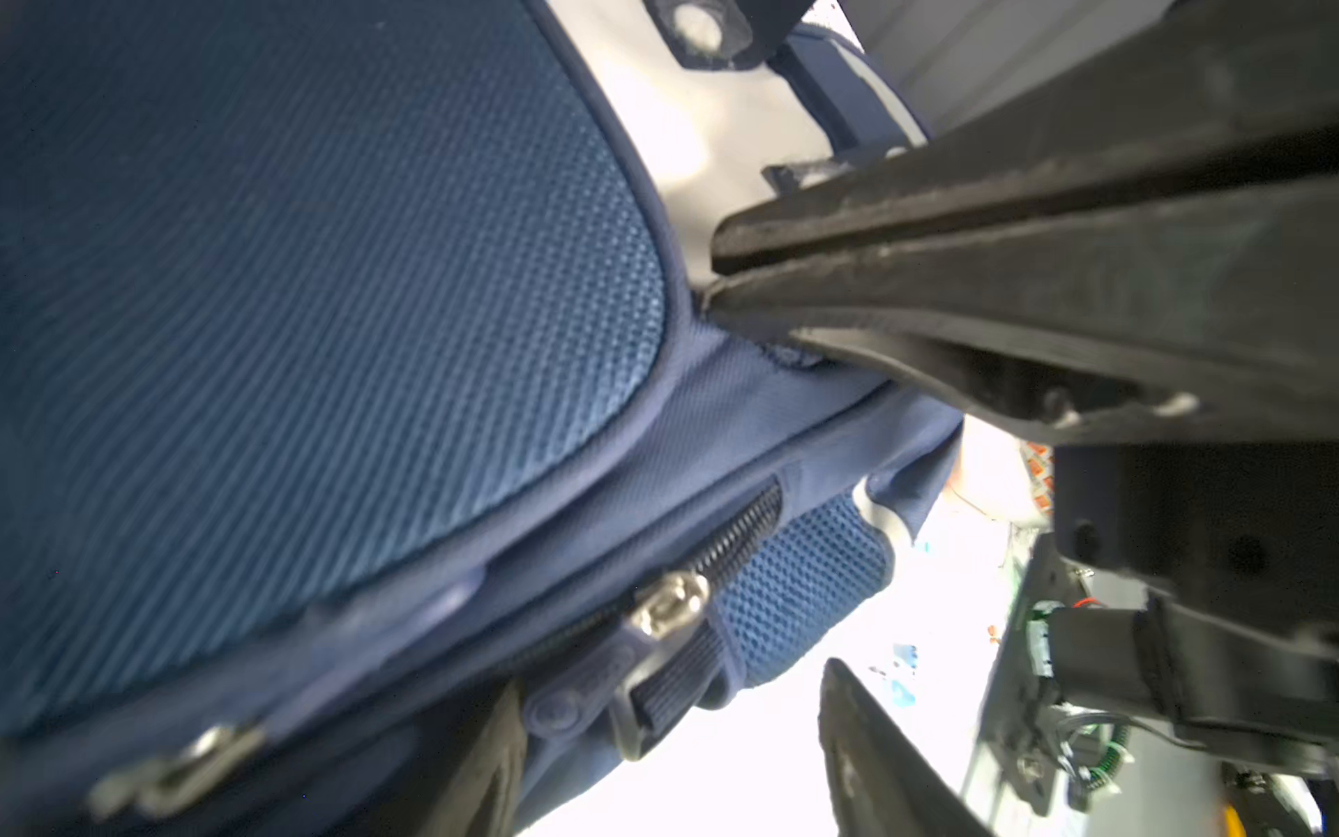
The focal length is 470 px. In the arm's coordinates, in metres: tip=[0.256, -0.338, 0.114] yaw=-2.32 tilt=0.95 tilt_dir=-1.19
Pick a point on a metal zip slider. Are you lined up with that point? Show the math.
Metal zip slider: at (663, 605)
Going straight down, the gripper lands at: (663, 688)
Offset right in the image ≈ -0.009 m
Offset up in the image ≈ 0.014 m
Image right, in the arm's axes = (cos(yaw), sin(yaw)) = (cos(-2.32), sin(-2.32)) = (-0.681, -0.732)
Image up, in the arm's axes = (-sin(yaw), cos(yaw)) = (0.732, -0.681)
Move = offset right × image right + offset up × image up = -0.009 × (-0.681, -0.732) + 0.014 × (0.732, -0.681) = (0.016, -0.003) m
Goal = tip + move = (0.256, -0.338) + (0.016, -0.003) = (0.272, -0.341) m
Distance to move = √(0.016² + (-0.003)²) = 0.016 m
Lined up (within 0.02 m)? 0.016 < 0.02, so yes
